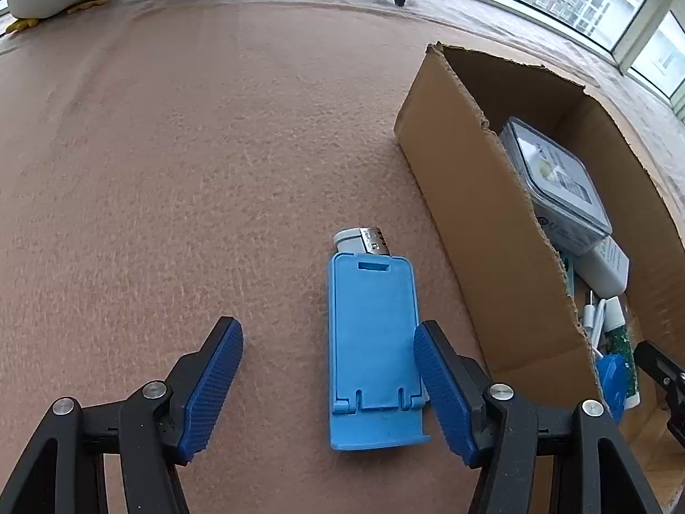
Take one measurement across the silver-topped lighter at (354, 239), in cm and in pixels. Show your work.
Physical size ≈ 2.3 cm
Edges: (333, 238), (384, 241)
Apparent size = √((384 - 333)² + (241 - 238)²) = 51 px
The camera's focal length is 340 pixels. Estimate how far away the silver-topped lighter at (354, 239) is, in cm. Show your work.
Depth = focal length · physical size / apparent size = 340 · 2.3 / 51 = 15.3 cm
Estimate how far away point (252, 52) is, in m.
0.23
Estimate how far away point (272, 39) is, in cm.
23.9
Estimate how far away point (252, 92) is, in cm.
20.0
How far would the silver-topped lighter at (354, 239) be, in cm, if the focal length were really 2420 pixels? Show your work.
Depth = focal length · physical size / apparent size = 2420 · 2.3 / 51 = 109.1 cm
